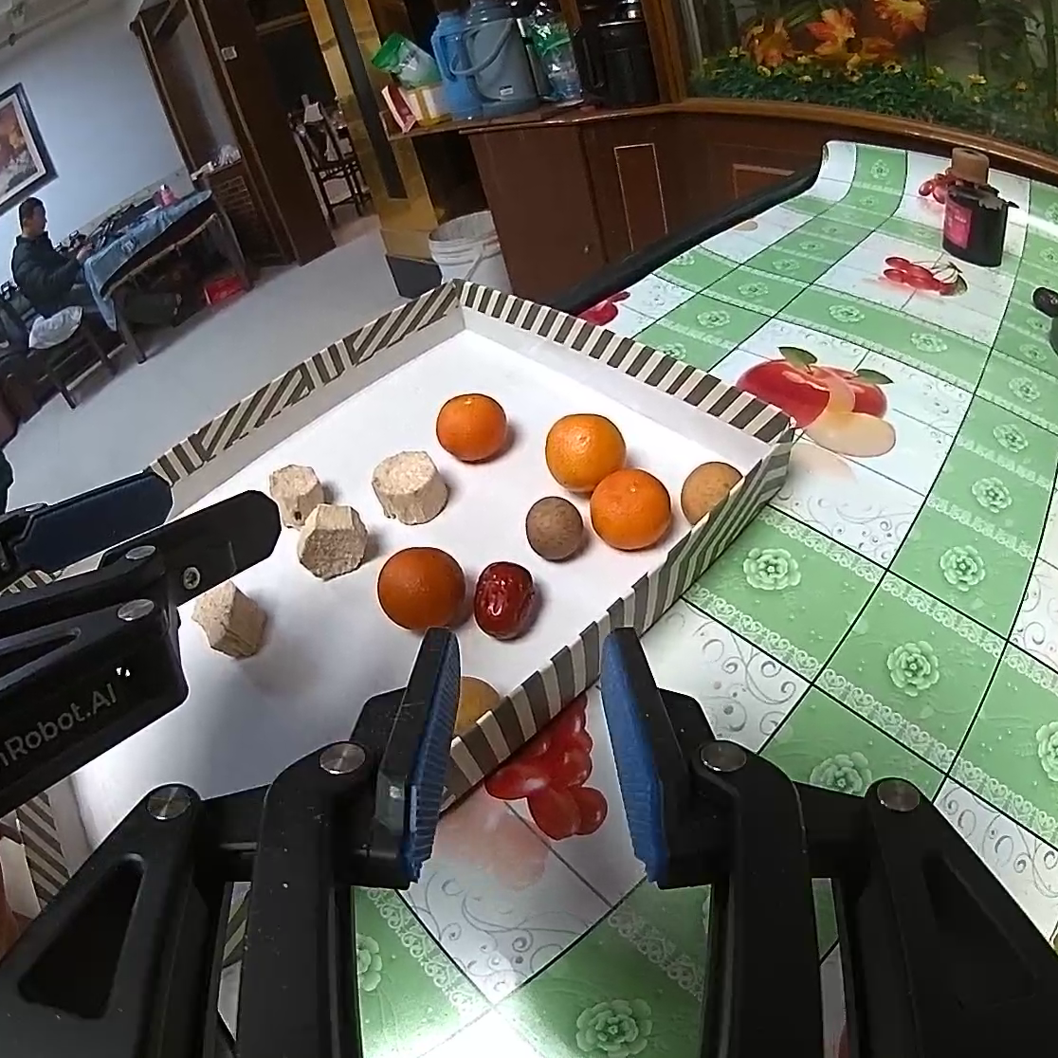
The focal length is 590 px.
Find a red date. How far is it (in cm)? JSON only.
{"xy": [504, 601], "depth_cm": 20.1}
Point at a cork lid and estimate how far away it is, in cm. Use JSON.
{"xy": [970, 164], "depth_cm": 29.8}
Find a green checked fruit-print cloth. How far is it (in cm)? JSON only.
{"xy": [943, 585], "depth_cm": 18.0}
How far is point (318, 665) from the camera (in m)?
0.210
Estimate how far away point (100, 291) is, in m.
2.662
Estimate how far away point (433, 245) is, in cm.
185.3
